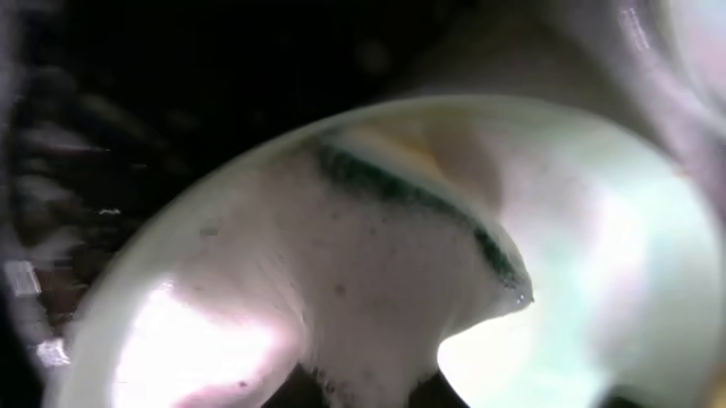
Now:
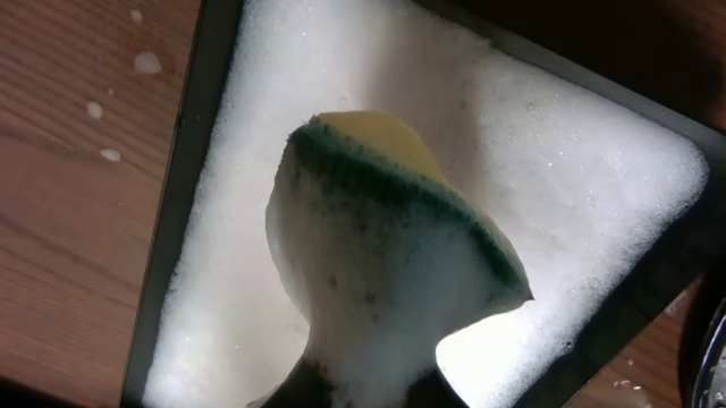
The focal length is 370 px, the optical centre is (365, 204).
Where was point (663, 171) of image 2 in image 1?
out of view
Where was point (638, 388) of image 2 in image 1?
out of view
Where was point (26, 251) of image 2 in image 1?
out of view
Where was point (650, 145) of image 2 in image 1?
out of view
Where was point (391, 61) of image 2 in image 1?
out of view
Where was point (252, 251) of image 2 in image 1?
out of view
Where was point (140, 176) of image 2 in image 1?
out of view
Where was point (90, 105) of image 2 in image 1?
out of view
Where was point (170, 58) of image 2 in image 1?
out of view
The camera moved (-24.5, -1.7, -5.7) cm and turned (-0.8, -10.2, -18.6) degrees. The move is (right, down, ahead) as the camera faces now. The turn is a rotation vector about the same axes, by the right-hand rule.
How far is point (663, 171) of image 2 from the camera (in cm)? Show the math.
Match in image 1: out of view, so can't triangulate
Estimated depth ≈ 14.6 cm
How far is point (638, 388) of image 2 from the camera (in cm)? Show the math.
Match in image 1: out of view, so can't triangulate
Estimated depth ≈ 20.5 cm
